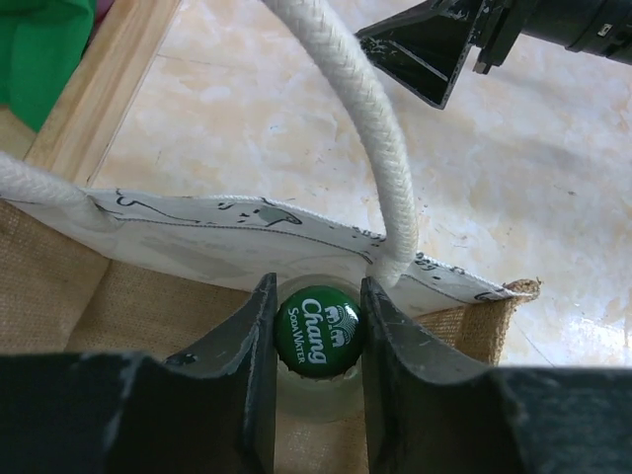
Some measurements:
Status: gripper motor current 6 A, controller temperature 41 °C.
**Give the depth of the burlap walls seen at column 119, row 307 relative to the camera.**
Approx. 25.9 centimeters.

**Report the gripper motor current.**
6 A

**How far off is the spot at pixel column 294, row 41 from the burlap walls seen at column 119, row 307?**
Approx. 26.4 centimeters.

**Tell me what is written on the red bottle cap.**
The cap is actually green, and it reads "Chang Soda Water".

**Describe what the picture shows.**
A black gripper holds a capped bottle over an open fabric bag with white rope handles, with a pale tiled surface behind it and another black gripper-like device at the top right.

